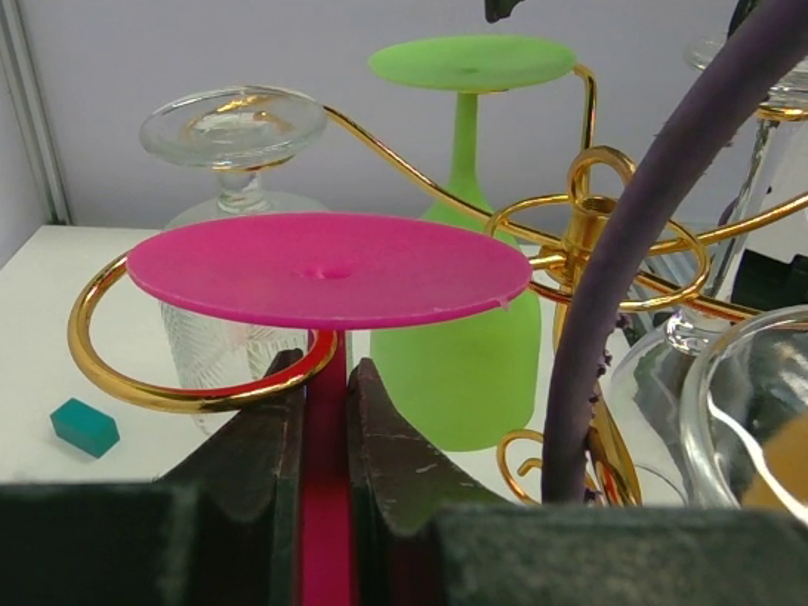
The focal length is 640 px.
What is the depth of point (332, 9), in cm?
73.4
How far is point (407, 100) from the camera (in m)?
0.786
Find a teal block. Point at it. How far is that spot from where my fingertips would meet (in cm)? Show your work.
Where the fingertips would meet: pixel (324, 373), depth ≈ 14.9 cm
Teal block: pixel (85, 427), depth ≈ 52.3 cm
Ahead = object depth − fingertip depth = 52.3 − 14.9 = 37.4 cm
Right of the fingertips ≈ -19.6 cm
Down from the fingertips ≈ 9.3 cm
Distance = √(ahead² + right² + down²) = √(37.4² + (-19.6)² + 9.3²) = 43.2 cm
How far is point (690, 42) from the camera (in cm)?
72.4
